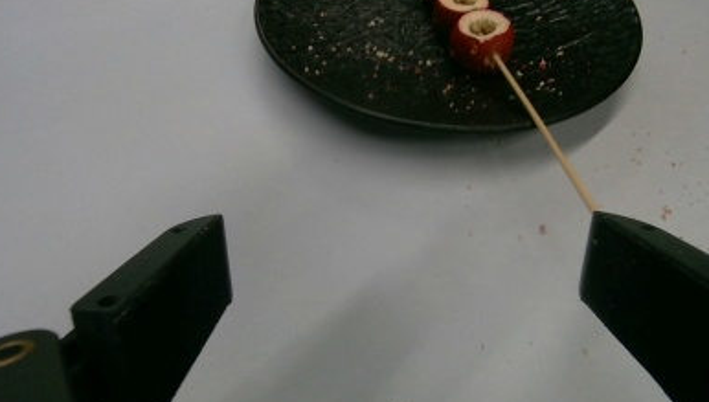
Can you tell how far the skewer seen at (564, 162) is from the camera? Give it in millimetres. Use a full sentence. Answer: In camera coordinates, the skewer seen at (564, 162) has a depth of 180 mm.
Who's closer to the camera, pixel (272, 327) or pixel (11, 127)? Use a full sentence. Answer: Of the two, pixel (272, 327) and pixel (11, 127), the one nearest the camera is pixel (272, 327).
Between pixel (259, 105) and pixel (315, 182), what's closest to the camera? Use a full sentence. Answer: Of the two, pixel (259, 105) and pixel (315, 182), the one nearest the camera is pixel (315, 182).
